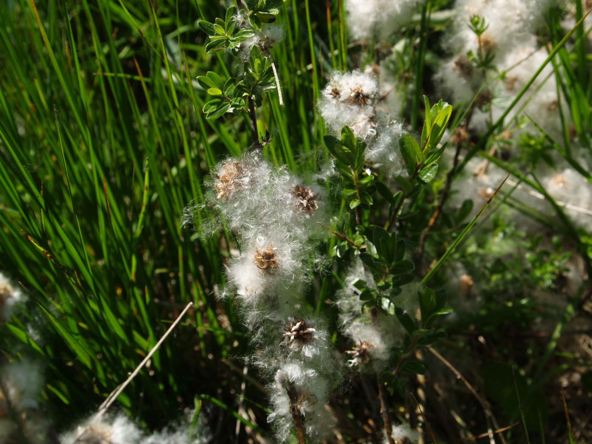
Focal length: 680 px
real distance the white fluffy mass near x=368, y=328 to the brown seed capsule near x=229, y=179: 3.4 inches.
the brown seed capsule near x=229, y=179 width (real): 0.4 inches.
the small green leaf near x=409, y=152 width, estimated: 0.3 inches.
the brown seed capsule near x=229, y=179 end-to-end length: 0.6 inches.
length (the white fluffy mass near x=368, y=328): 1.8 inches.
